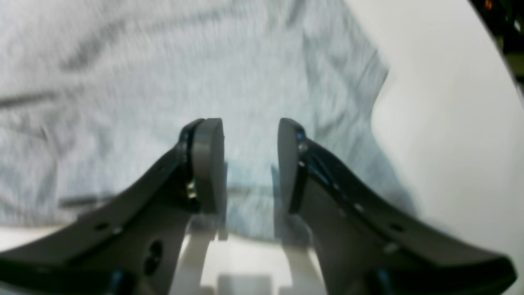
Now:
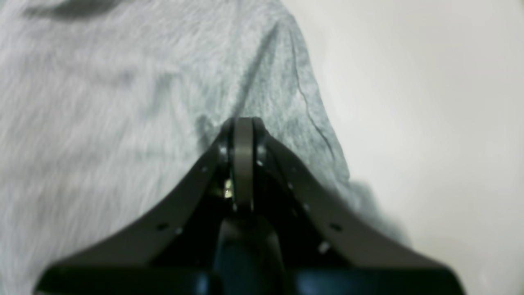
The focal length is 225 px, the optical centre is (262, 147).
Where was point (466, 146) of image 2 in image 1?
[321, 106]
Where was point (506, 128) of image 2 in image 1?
[341, 94]
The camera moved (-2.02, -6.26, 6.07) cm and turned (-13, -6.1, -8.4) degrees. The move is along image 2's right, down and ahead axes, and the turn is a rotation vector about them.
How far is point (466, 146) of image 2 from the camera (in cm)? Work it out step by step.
Same point in image 1: (321, 106)
Lens distortion: small
With the camera's turn undone = (321, 106) rotated by (13, 6.1, 8.4) degrees = (363, 60)
Disparity in x = 363 − 466 = -103 px
Pixels from centre = 363 − 262 = 101 px
Depth = (focal length × move right − pixels from centre × move ahead) / disparity = (225 × (-2.02) − 101 × 6.07) / (-103) = (-454.5 − 613.07) / (-103) = -1067.57 / (-103) = 10.4 cm
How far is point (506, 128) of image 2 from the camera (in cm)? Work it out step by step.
Same point in image 1: (341, 94)
Lens distortion: small
With the camera's turn undone = (341, 94) rotated by (13, 6.1, 8.4) degrees = (389, 48)
Disparity in x = 389 − 506 = -117 px
Pixels from centre = 389 − 262 = 127 px
Depth = (focal length × move right − pixels from centre × move ahead) / disparity = (225 × (-2.02) − 127 × 6.07) / (-117) = (-454.5 − 770.89) / (-117) = -1225.39 / (-117) = 10.5 cm
